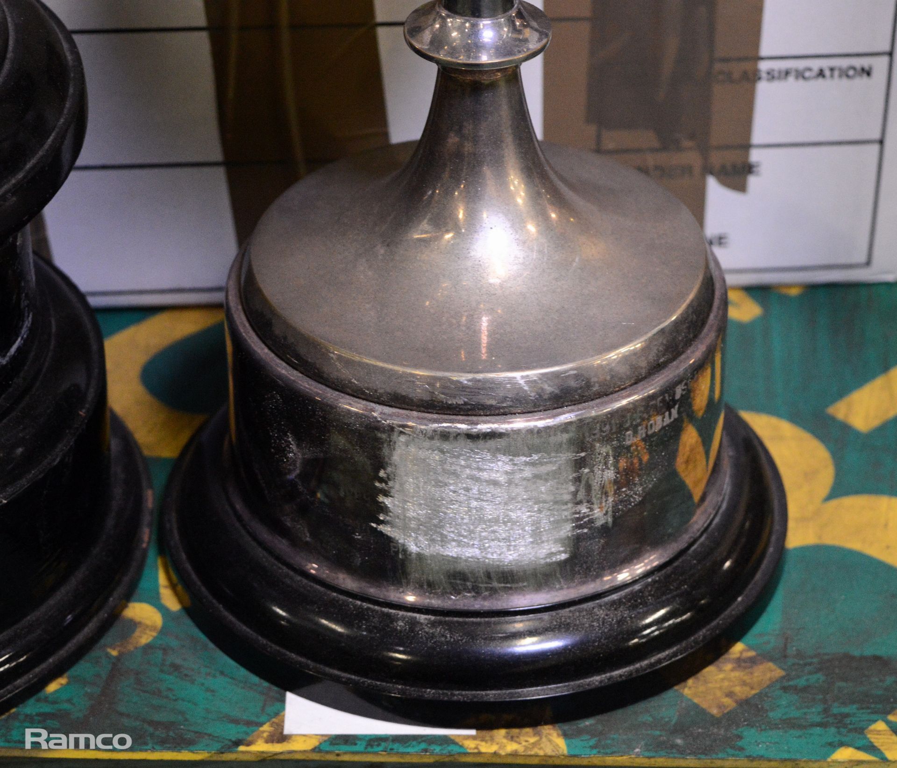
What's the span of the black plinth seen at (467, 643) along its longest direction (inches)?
Taking its longest dimension, the black plinth seen at (467, 643) measures about 5.2 in.
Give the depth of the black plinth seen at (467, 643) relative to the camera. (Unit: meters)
The distance between the lens and the black plinth seen at (467, 643) is 0.407 m.
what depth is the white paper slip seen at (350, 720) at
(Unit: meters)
The camera is separated from the white paper slip seen at (350, 720) by 0.421 m.
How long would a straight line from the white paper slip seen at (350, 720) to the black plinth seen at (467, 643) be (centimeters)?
The distance from the white paper slip seen at (350, 720) to the black plinth seen at (467, 643) is 3.6 cm.
